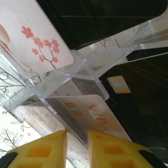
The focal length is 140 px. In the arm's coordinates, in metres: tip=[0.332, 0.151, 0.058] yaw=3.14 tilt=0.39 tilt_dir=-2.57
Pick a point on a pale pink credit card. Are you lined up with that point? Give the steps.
Pale pink credit card: pixel (97, 113)
Going straight down, the gripper lands at: (77, 135)
Gap right in the picture ≈ 0.005 m
Gap up in the picture ≈ 0.024 m
Picture right, in the arm's axes = (cos(yaw), sin(yaw)) = (cos(3.14), sin(3.14)) = (-1.000, 0.002)
Picture up, in the arm's axes = (-sin(yaw), cos(yaw)) = (-0.002, -1.000)
Move = gap right · picture right + gap up · picture up = 0.005 · (-1.000, 0.002) + 0.024 · (-0.002, -1.000) = (-0.005, -0.024) m
New position = tip + move = (0.332, 0.151) + (-0.005, -0.024) = (0.327, 0.127) m
Distance to move = √((-0.005)² + (-0.024)²) = 0.025 m
Lined up (within 0.02 m)? 0.025 ≥ 0.02, so no
